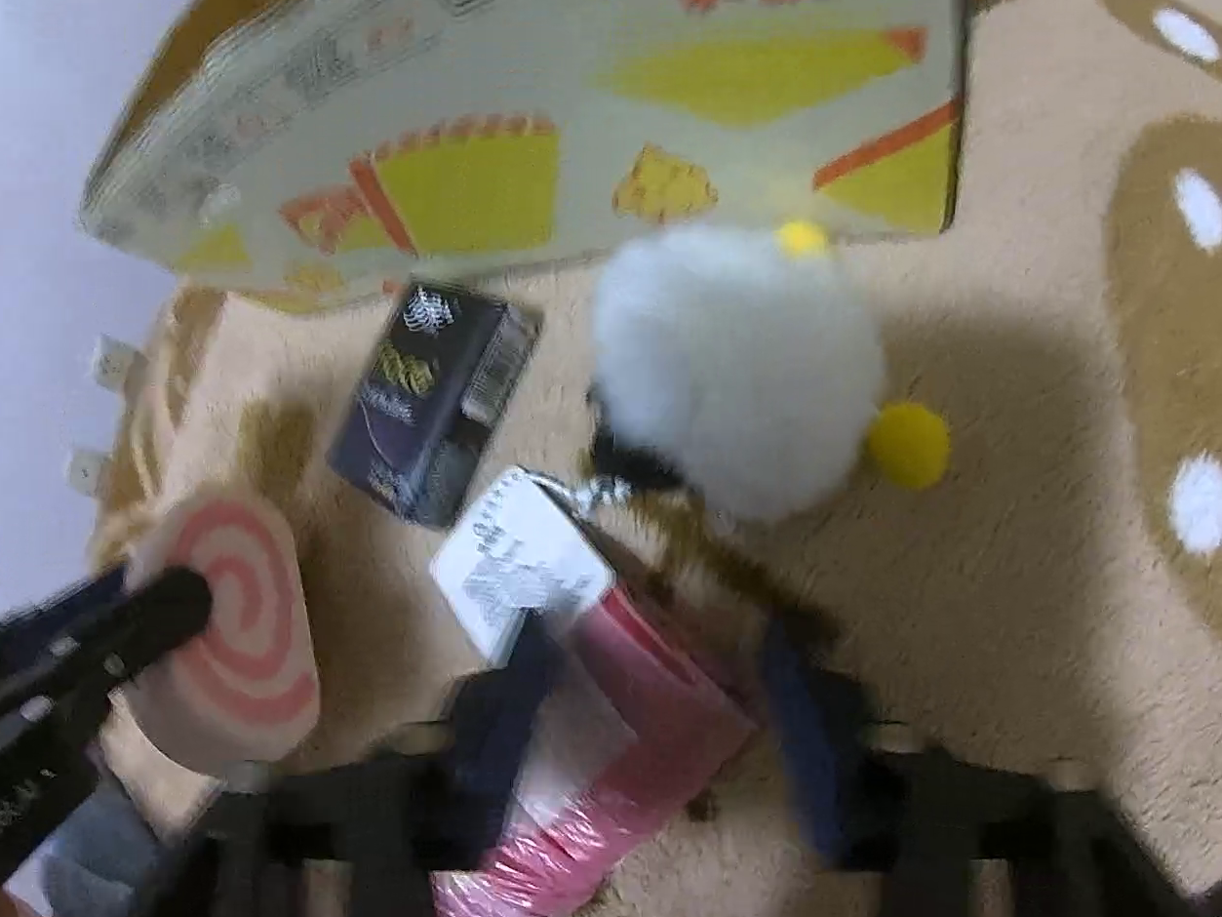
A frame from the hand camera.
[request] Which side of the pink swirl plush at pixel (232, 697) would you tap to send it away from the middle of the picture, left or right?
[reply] Right.
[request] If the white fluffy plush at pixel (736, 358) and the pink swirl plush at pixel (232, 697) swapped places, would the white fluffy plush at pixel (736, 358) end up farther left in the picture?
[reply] Yes.
